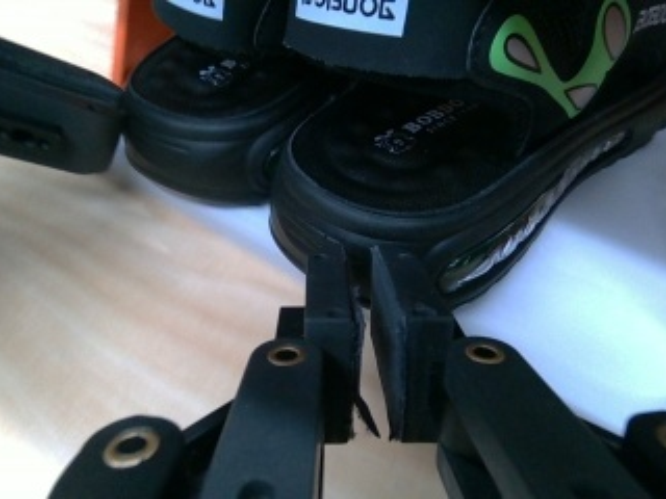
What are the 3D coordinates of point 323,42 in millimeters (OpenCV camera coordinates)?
(-2, -34, 74)

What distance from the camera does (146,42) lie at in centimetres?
20.1

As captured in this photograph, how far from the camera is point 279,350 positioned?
0.068 metres

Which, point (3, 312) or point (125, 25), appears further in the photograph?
point (125, 25)

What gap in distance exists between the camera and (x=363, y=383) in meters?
0.109

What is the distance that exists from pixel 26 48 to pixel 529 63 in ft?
0.486

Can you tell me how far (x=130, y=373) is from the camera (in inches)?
5.23

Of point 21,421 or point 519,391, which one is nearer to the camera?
point 519,391

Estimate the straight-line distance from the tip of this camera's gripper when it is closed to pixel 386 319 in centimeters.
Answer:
3.4

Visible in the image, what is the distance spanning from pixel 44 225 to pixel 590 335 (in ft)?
0.622

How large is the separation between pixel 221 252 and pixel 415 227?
8.7cm

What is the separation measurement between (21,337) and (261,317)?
3.06 inches

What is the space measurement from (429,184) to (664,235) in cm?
9.9

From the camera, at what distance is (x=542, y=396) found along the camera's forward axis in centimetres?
5.9

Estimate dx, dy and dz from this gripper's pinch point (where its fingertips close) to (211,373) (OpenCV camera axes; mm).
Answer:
(-42, 30, 19)

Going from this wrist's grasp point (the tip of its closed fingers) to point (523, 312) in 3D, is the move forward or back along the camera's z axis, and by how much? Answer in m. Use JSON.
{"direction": "forward", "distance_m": 0.019}

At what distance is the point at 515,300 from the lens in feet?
0.441

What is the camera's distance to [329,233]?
0.096 meters

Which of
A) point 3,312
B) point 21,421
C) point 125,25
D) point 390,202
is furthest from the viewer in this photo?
point 125,25

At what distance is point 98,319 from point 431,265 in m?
0.111

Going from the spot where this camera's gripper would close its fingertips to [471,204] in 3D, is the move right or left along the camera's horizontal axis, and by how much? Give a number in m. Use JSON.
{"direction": "right", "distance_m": 0.021}

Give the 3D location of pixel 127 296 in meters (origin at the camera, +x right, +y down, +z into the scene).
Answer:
(-0.068, 0.016, 0.149)

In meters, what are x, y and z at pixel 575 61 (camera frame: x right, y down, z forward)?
(0.046, -0.035, 0.086)

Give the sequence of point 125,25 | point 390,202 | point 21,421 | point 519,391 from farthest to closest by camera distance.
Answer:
1. point 125,25
2. point 21,421
3. point 390,202
4. point 519,391

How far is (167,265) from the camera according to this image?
0.510 ft

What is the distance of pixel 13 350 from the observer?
5.49 inches

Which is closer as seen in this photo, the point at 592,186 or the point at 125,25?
the point at 592,186
